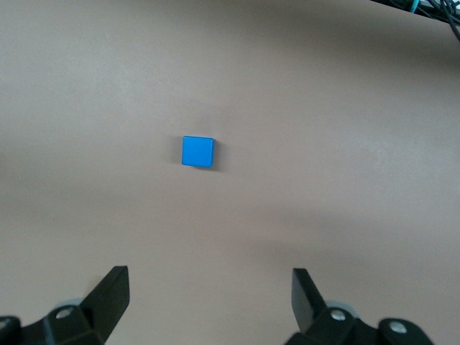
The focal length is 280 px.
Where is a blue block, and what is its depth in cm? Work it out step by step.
Pixel: (197, 147)
Edge pixels: (183, 150), (213, 153)
Size in the image = √((213 - 183)² + (153 - 150)²) = 30 px
Actual size ≈ 5.0 cm
Distance from the camera = focal length × actual size / size in the image = 280 × 5.0 / 30 = 46.7 cm
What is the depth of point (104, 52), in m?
0.493
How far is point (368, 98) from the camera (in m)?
0.507
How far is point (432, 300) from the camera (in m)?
0.554
